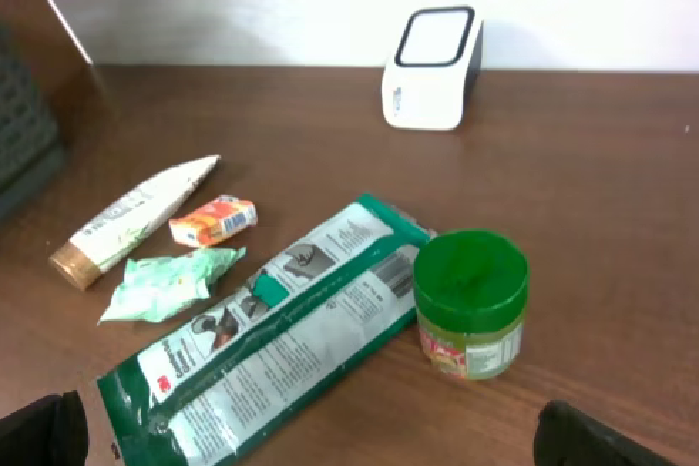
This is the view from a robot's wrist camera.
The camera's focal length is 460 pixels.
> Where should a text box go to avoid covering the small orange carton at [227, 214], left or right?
right
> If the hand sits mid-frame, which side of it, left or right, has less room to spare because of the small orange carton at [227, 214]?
left
